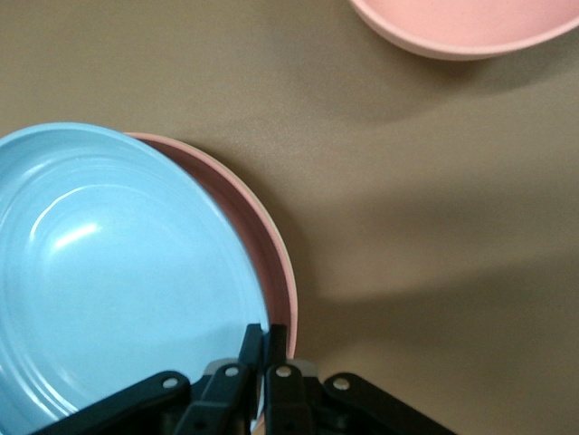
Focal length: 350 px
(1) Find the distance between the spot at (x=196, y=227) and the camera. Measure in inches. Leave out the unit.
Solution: 6.2
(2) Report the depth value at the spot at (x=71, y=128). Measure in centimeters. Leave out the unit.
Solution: 13.9
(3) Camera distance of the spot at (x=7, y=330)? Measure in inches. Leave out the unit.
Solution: 6.8
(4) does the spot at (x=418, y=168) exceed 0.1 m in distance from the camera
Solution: yes
